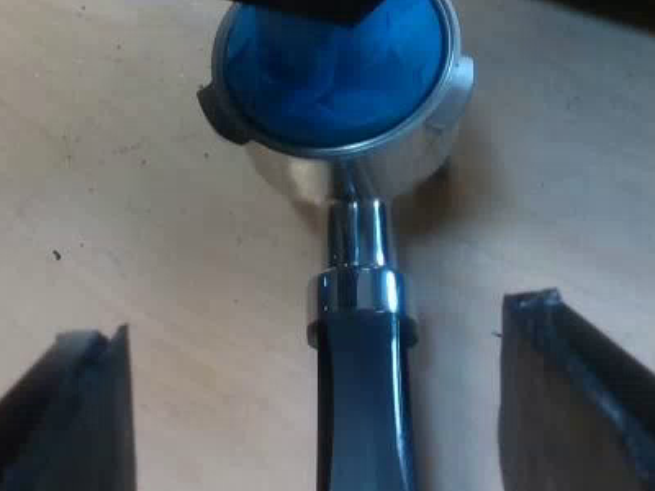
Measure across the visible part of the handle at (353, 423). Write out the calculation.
Physical size ≈ 1.9 cm
Endpoints: (319, 424), (409, 422)
Size in the image = √((409 - 319)² + (424 - 422)²) = 90 px
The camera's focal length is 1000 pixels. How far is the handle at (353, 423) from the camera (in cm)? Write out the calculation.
Depth = focal length × physical size / size in the image = 1000 × 1.9 / 90 = 21.1 cm
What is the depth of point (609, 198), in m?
0.27
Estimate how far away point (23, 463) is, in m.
0.08
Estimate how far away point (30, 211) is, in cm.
30.7
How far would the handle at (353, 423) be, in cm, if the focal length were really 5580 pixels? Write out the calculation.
Depth = focal length × physical size / size in the image = 5580 × 1.9 / 90 = 117.8 cm
